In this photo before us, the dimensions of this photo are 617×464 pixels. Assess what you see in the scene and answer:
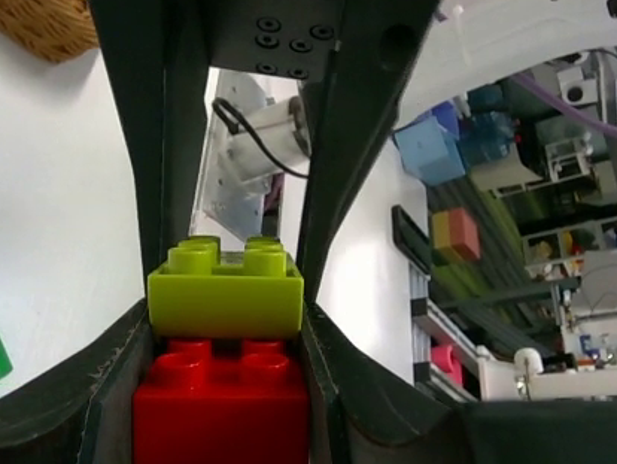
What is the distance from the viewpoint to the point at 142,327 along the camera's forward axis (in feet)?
0.392

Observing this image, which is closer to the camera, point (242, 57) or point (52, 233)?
point (242, 57)

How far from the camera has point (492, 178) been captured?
491.0cm

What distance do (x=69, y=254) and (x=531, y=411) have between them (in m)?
0.398

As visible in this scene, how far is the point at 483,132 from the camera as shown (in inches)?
175.32

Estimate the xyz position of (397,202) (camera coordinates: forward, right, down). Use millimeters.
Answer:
(1006, 148, -50)

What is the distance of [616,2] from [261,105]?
354 millimetres

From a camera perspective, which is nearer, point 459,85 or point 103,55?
point 103,55

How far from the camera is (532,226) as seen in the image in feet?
17.582

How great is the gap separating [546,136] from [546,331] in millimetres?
2361

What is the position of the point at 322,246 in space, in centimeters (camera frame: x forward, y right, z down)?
(14.7, 0.3, 0.4)

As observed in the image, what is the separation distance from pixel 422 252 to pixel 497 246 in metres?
3.797

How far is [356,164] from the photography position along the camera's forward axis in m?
0.138

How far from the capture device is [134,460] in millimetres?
105

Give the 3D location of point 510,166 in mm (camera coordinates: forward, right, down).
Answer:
(4813, 1599, -521)

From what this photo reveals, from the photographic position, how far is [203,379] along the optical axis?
107mm

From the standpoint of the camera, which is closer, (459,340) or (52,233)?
(52,233)

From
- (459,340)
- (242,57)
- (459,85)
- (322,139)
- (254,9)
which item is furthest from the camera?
(459,340)

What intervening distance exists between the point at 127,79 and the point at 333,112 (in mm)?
47

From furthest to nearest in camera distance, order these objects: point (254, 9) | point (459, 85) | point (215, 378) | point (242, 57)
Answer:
point (459, 85)
point (242, 57)
point (254, 9)
point (215, 378)

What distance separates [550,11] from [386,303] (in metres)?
0.511

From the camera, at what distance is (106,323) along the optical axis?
0.407 metres

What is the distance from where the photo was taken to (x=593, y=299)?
3050 mm
